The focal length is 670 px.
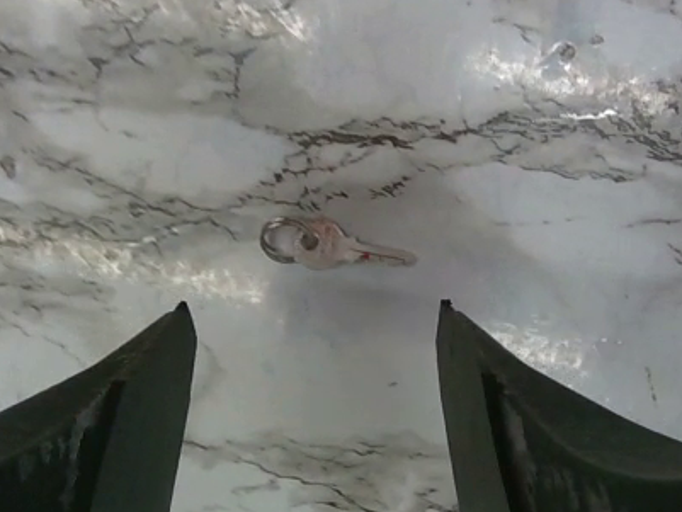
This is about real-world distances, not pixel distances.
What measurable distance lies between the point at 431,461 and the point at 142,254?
0.110m

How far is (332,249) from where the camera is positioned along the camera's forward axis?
0.195 metres

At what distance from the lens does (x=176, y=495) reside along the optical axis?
0.222 meters

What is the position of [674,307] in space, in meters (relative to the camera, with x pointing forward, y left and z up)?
(0.190, -0.095, -0.014)

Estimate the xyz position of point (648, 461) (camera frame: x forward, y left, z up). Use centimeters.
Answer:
(6.7, -3.1, -2.1)

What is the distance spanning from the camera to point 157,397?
0.390ft

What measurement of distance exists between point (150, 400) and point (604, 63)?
5.57 inches

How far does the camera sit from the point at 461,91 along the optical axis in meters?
0.181

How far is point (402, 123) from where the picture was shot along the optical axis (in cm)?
18.5

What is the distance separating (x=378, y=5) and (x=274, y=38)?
30 mm

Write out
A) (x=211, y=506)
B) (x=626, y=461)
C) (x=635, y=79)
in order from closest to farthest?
(x=626, y=461)
(x=635, y=79)
(x=211, y=506)

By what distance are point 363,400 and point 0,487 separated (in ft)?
0.486

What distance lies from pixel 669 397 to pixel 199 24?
173mm

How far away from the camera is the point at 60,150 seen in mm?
197

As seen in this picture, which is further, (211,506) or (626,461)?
(211,506)

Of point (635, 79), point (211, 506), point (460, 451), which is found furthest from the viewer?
point (211, 506)

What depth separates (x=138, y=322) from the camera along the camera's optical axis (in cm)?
20.8

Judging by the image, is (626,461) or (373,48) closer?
(626,461)

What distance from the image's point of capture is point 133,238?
201mm

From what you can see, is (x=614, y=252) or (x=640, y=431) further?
(x=614, y=252)

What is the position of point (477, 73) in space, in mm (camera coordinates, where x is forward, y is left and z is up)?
(180, -37, 49)

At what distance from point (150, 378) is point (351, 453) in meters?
0.112

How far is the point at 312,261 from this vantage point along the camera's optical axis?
0.197 meters
